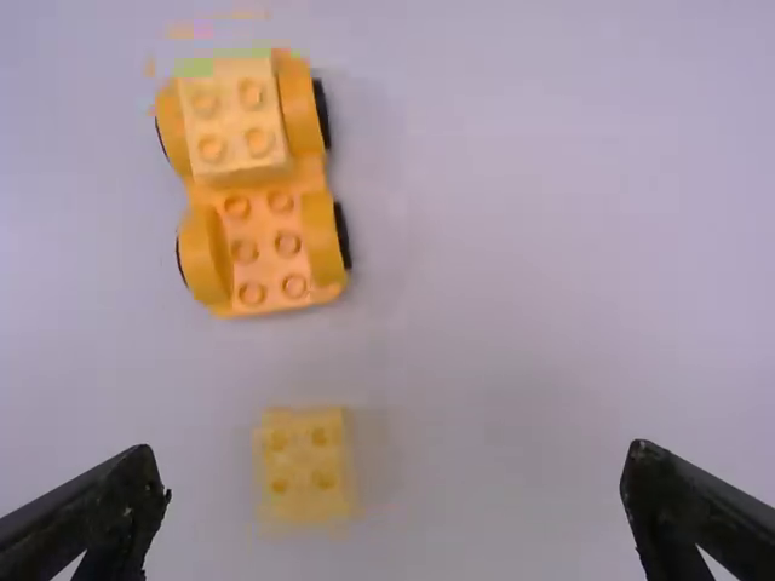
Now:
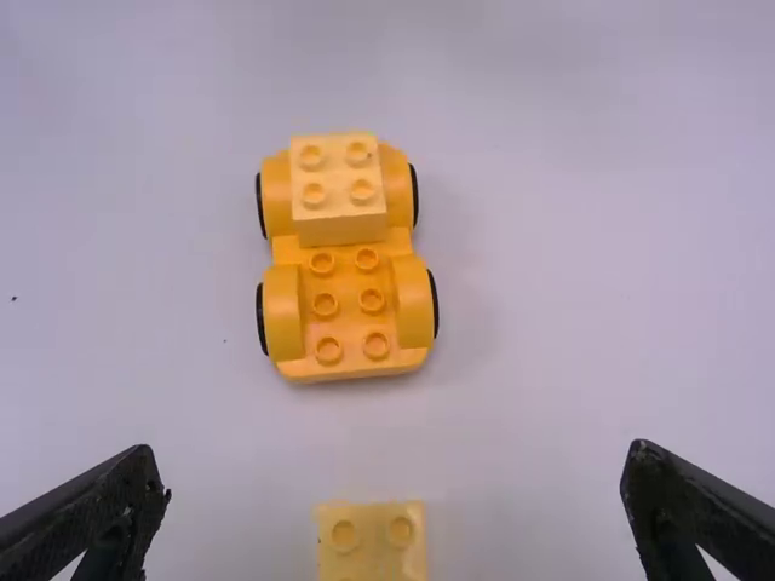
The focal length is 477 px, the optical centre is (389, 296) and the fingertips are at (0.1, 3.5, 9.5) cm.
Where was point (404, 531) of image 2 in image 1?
[323, 439]
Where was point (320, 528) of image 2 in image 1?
[257, 442]
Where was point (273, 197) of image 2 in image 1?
[175, 136]
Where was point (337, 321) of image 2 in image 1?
[255, 264]
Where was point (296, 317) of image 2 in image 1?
[212, 270]
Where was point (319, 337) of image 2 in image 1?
[239, 281]
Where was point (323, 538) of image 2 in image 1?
[261, 450]
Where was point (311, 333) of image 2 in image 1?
[232, 277]
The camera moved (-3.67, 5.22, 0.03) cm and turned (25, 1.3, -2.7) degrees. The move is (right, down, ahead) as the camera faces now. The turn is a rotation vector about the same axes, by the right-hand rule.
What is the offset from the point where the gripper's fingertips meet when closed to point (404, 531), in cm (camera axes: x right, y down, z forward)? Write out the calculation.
Match in image 1: (323, 439)
Lens distortion: small
With the camera's turn undone = (323, 439) rotated by (-25, -1.3, 2.7) degrees = (277, 717)
Disparity in y = 717 − 531 = 186 px
Pixels from centre = 717 − 296 = 421 px
Depth = (focal length × move down − pixels from centre × move ahead) ÷ disparity = (477 × 5.22 − 421 × 0.03) ÷ 186 = (2489.94 − 12.63) ÷ 186 = 2477.31 ÷ 186 = 13.3 cm
Right of the camera = (x − centre x) × depth ÷ focal length = (404 − 389) × 13.3 ÷ 477 = 0.4 cm
Down from the camera = (y − centre y) × depth ÷ focal length = (531 − 296) × 13.3 ÷ 477 = 6.6 cm
From the fingertips = (right, down, depth) − fingertips = (0.4, 6.6, 13.3) − (0.1, 3.5, 9.5) = (0.3, 3.1, 3.8) cm
Between the fingers? no
